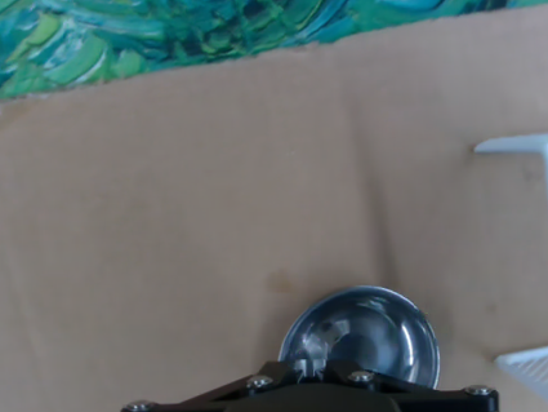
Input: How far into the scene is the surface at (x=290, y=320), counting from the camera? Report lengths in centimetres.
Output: 27.7 cm
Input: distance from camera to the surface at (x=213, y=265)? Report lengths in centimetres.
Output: 27.1 cm
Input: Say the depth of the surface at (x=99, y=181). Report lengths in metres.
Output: 0.262 m
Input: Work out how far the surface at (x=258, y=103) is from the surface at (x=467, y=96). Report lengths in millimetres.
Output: 102 mm
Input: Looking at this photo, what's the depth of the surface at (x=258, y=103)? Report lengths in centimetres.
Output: 26.8 cm
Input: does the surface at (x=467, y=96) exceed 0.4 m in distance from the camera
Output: No
